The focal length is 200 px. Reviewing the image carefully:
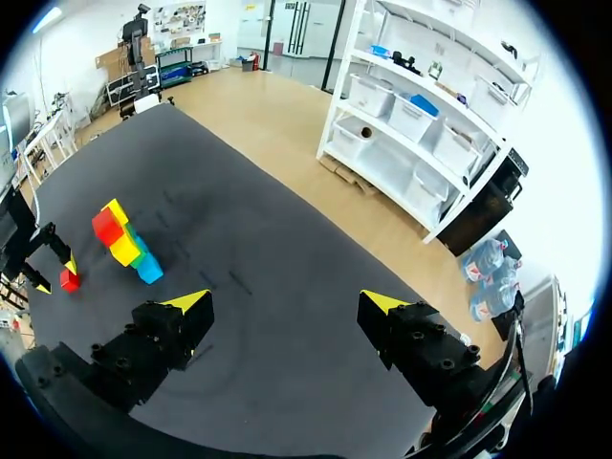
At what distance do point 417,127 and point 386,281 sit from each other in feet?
3.544

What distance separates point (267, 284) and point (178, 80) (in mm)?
3540

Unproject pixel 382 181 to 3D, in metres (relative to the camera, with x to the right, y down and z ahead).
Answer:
(0.626, -0.298, 1.320)

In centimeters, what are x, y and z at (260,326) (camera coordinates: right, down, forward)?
(-4.3, 13.3, 23.4)

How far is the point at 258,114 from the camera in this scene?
6.307ft

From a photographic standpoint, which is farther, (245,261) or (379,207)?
(379,207)

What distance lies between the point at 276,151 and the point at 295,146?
7.13 inches

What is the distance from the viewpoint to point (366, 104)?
107.1 centimetres

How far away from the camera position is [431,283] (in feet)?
3.456

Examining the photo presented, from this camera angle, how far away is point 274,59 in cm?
281.4

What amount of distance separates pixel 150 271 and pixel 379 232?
126.9 cm

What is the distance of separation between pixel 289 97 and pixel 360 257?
266.9 centimetres

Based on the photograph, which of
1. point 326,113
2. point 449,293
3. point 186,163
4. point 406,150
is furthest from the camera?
point 326,113

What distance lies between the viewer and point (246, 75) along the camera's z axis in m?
2.764

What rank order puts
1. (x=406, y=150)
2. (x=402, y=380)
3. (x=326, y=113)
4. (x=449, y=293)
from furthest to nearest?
1. (x=326, y=113)
2. (x=406, y=150)
3. (x=449, y=293)
4. (x=402, y=380)

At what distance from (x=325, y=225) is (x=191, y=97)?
2.815 metres

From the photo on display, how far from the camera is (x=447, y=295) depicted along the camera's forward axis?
1004mm

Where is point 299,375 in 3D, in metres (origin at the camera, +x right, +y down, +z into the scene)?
(0.008, 0.191, 0.201)

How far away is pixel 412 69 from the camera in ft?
2.794

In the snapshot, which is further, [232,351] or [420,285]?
[420,285]

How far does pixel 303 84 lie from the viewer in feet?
9.071

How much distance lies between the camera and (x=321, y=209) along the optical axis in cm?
129.0
